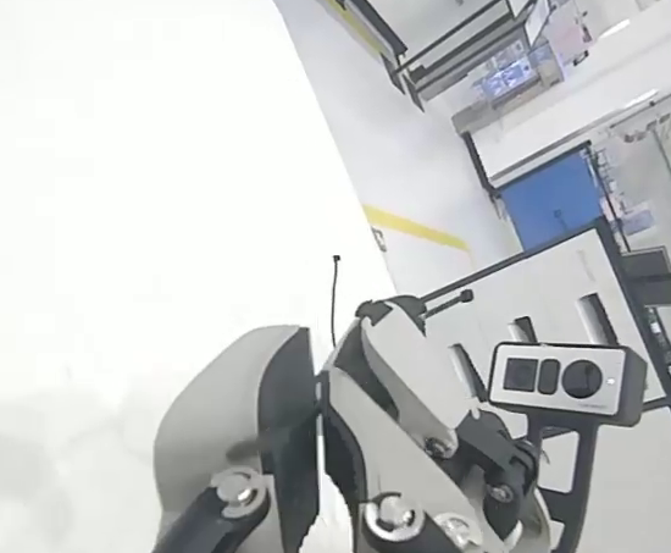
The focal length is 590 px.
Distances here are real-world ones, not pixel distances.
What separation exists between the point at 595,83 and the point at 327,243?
4110 mm

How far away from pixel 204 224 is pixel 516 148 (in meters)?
4.257

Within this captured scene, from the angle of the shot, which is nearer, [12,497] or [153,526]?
[12,497]

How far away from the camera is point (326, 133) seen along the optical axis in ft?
1.979

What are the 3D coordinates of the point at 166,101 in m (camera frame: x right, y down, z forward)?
(-0.111, -0.111, 0.380)

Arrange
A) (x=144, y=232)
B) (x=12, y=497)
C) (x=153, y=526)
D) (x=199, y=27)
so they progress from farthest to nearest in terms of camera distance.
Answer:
(x=199, y=27) > (x=144, y=232) > (x=153, y=526) > (x=12, y=497)

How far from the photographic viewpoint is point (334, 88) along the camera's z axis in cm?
251.5

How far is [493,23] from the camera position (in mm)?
3651

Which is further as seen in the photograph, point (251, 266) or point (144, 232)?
point (251, 266)

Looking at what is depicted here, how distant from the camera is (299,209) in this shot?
483 millimetres

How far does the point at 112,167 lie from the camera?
1.007 ft

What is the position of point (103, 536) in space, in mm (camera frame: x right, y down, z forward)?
(-93, 103, 201)

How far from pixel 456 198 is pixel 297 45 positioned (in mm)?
1718

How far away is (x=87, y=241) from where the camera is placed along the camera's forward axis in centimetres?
26.8

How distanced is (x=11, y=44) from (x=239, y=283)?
0.169 m

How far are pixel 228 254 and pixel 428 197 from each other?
9.399ft

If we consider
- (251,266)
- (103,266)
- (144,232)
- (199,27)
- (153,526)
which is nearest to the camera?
(153,526)

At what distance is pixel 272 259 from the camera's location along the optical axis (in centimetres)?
40.9

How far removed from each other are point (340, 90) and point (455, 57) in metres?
1.491

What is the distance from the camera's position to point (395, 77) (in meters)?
3.578

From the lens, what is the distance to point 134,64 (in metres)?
0.368

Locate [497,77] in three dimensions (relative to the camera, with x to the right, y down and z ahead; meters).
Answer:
(1.187, -1.424, 4.380)
